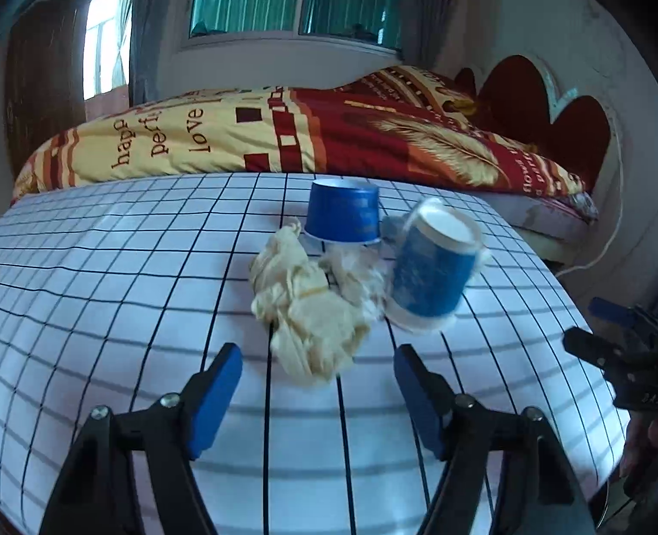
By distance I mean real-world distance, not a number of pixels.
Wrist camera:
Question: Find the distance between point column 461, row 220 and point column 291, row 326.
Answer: Approximately 14.3 centimetres.

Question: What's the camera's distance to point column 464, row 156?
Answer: Approximately 47.6 centimetres.

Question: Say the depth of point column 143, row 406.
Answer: Approximately 11.9 centimetres.

